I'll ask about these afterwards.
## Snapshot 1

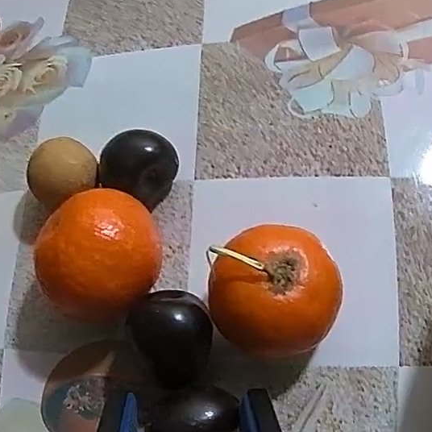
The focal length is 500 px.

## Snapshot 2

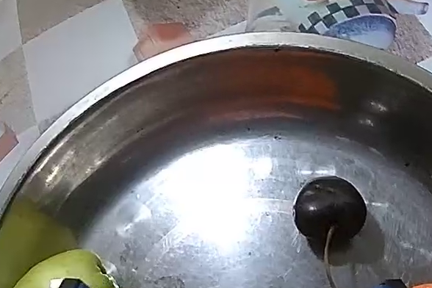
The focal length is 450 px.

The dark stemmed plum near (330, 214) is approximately 26 mm in width.
